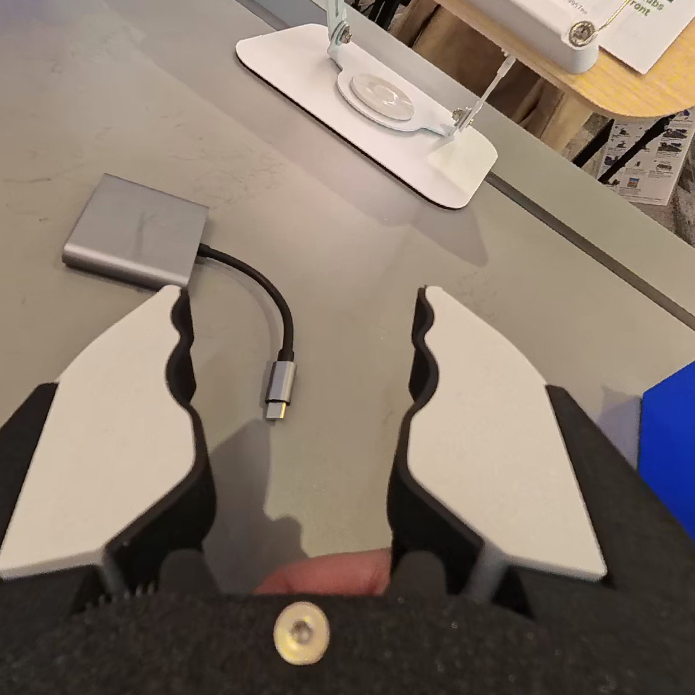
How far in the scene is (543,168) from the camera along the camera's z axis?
1.581 ft

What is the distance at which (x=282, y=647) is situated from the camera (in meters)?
0.051

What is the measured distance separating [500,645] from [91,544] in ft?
0.170

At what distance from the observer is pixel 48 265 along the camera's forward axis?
0.583ft

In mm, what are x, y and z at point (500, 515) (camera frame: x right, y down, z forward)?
(22, 24, 70)

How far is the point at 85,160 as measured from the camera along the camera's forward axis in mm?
216

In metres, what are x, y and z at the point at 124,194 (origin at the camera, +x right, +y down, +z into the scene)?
(-0.107, -0.074, 0.201)

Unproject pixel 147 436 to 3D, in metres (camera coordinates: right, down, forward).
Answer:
(-0.035, 0.015, 0.075)

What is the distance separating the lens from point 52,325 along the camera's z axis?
0.543 ft

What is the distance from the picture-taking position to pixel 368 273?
0.266m

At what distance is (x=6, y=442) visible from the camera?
72 mm

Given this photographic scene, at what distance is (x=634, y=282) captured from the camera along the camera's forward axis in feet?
1.371

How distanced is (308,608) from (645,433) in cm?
29.7

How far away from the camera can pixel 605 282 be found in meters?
0.393
